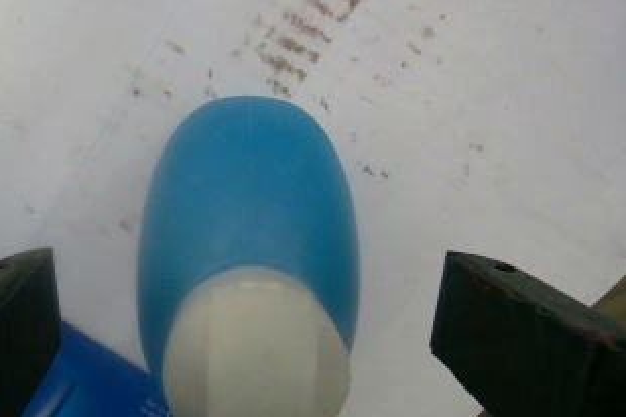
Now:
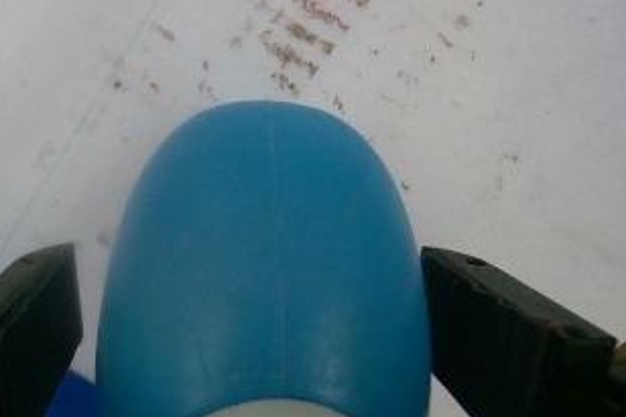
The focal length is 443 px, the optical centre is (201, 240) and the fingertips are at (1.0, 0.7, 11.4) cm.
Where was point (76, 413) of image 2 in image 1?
[106, 384]
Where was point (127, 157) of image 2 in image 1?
[144, 154]
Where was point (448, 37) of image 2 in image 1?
[416, 46]
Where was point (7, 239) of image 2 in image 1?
[42, 225]
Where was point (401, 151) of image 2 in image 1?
[380, 144]
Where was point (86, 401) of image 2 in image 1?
[116, 375]
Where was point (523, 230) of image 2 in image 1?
[490, 212]
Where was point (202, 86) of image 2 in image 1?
[208, 92]
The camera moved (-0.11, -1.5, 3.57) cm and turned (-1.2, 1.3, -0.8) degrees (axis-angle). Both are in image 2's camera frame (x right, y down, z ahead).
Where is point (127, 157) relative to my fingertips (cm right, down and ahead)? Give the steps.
Same point in image 1: (144, 154)
Lens distortion: small
Corrected for the turn = (144, 154) rotated by (1.2, -1.3, 0.8) degrees = (135, 143)
Shift in y = 143 - 157 = -14 px
Pixels from centre = 143 - 240 = -97 px
Depth = (focal length · move down - pixels from centre · move ahead) / shift = (443 · (-1.5) - (-97) · 3.57) / (-14) = (-664.5 - (-346.29)) / (-14) = -318.21 / (-14) = 22.7 cm
Right of the camera = (x - centre x) · depth / focal length = (127 - 201) · 22.7 / 443 = -3.8 cm
Down from the camera = (y - centre y) · depth / focal length = (157 - 240) · 22.7 / 443 = -4.3 cm
Offset = (right, down, depth) - fingertips = (-3.8, -4.3, 22.7) - (1.0, 0.7, 11.4) = (-4.8, -5.0, 11.3) cm
Between the fingers? no
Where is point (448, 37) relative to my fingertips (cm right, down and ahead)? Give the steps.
Same point in image 1: (416, 46)
Lens distortion: small
Corrected for the turn = (416, 46) rotated by (1.2, -1.3, 0.8) degrees = (408, 40)
Shift in x = 408 - 448 = -40 px
Pixels from centre = 408 - 201 = 207 px
Depth = (focal length · move right - pixels from centre · move ahead) / shift = (443 · (-0.11) - 207 · 3.57) / (-40) = (-48.73 - 738.99) / (-40) = -787.72 / (-40) = 19.7 cm
Right of the camera = (x - centre x) · depth / focal length = (448 - 201) · 19.7 / 443 = 11.0 cm
Down from the camera = (y - centre y) · depth / focal length = (37 - 240) · 19.7 / 443 = -9.0 cm
Offset = (right, down, depth) - fingertips = (11.0, -9.0, 19.7) - (1.0, 0.7, 11.4) = (10.0, -9.7, 8.3) cm
Between the fingers? no
